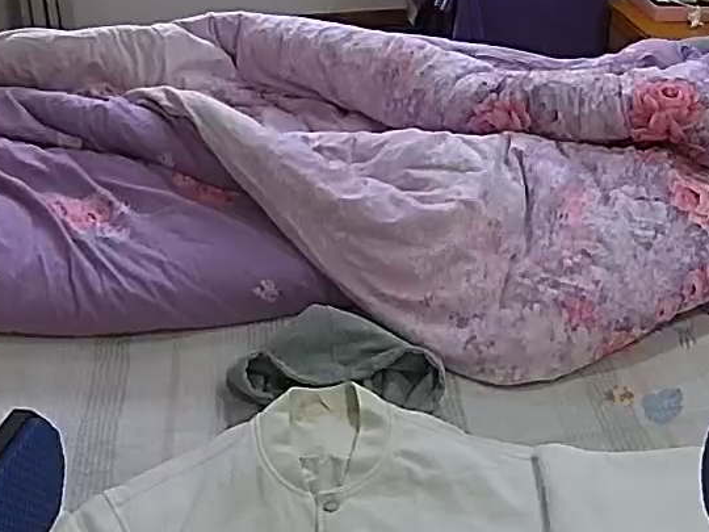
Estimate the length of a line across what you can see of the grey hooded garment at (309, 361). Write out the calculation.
True span: about 24.0 cm
Opposite edges: (235, 361), (436, 361)
Apparent span = 436 - 235 = 201 px
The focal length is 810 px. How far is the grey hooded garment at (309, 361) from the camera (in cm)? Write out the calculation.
Distance = focal length * true span / apparent span = 810 * 24.0 / 201 = 96.7 cm
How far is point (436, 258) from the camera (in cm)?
102.0
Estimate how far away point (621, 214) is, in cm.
104.4
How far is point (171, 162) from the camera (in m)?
1.201
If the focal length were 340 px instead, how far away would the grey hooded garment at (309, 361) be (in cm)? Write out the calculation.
Distance = focal length * true span / apparent span = 340 * 24.0 / 201 = 40.6 cm
